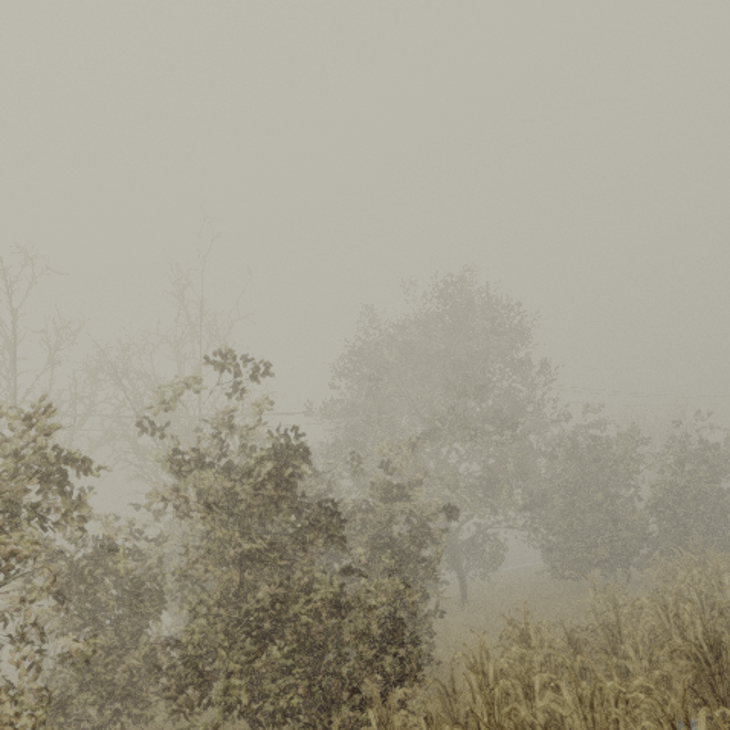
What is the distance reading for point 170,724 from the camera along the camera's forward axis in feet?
31.3

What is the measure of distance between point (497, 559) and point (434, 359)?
954 cm

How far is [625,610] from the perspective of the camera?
10613 millimetres

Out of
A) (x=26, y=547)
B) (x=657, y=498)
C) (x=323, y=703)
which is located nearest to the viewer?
(x=26, y=547)

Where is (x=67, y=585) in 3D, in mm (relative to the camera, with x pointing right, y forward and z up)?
(-4957, 7623, -3709)

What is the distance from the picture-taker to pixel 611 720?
492 cm

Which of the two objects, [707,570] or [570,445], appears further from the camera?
[570,445]

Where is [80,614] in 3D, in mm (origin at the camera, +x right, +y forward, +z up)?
(-4930, 7866, -4348)

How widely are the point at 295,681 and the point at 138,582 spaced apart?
3.41m

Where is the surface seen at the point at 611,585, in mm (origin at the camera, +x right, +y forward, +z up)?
(5813, 11322, -5275)

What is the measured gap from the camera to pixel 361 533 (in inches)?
468

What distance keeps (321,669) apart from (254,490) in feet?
9.53

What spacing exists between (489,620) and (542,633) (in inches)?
361

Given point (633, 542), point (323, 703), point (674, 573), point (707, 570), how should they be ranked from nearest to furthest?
point (323, 703) → point (707, 570) → point (674, 573) → point (633, 542)

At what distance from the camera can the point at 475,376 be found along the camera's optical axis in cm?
1969

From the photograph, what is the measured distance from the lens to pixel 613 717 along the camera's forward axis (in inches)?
193

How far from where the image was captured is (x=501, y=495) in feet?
57.8

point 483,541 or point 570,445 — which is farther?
point 483,541

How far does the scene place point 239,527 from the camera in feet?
23.1

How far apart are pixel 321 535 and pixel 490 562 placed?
1757 centimetres

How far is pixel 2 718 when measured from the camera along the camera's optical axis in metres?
4.05

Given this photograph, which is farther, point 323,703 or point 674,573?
point 674,573
